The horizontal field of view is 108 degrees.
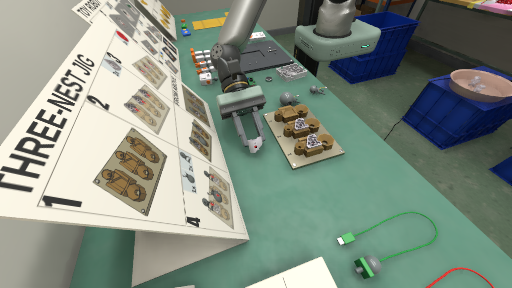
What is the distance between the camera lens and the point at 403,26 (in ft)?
5.774

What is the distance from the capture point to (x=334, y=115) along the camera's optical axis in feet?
1.758

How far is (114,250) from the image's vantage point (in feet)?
1.072

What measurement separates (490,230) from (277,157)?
4.801 feet

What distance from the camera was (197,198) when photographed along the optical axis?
275 millimetres

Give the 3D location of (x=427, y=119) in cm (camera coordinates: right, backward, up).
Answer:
(134.8, -146.9, 19.3)

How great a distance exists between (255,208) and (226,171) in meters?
0.102

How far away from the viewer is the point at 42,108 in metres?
0.170

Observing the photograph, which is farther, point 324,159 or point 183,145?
point 324,159

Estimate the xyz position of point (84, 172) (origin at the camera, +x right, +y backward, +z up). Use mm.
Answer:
(-153, -167, -25)

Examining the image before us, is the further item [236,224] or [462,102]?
[462,102]

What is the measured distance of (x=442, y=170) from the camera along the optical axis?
1306mm

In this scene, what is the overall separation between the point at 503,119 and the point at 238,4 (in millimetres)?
2097

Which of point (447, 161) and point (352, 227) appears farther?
point (447, 161)

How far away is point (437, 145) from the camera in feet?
4.751

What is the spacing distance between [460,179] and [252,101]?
5.374ft

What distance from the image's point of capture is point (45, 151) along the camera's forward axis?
15.2 cm

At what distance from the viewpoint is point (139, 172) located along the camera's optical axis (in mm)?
217

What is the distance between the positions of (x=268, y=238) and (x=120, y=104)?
12.30 inches

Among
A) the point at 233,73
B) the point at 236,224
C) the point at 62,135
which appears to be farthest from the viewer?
the point at 233,73

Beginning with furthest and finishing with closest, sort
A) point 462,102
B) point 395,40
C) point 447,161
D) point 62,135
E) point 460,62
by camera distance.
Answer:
point 460,62 → point 395,40 → point 447,161 → point 462,102 → point 62,135

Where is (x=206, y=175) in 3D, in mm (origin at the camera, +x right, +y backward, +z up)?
(-88, -332, -56)

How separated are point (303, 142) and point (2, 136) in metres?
0.510
